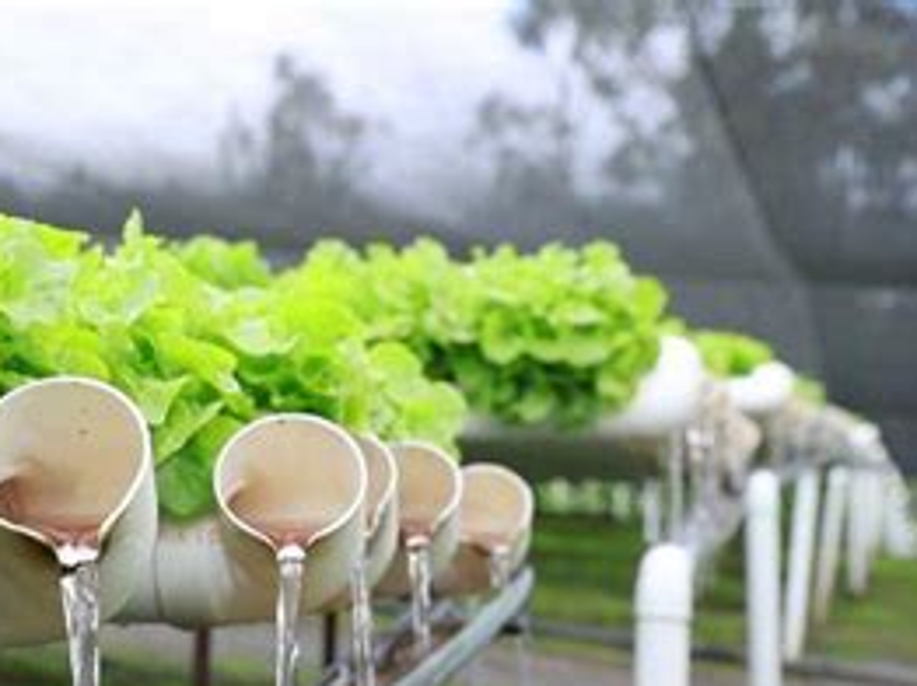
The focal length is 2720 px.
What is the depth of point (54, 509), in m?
1.381
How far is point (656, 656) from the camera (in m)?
2.750
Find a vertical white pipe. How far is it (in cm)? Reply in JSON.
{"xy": [764, 670], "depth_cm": 454.6}
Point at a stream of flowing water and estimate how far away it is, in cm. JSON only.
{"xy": [82, 652], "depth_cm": 134.1}
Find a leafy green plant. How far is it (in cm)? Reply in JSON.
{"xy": [537, 330], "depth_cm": 297.2}
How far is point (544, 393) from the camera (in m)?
2.972
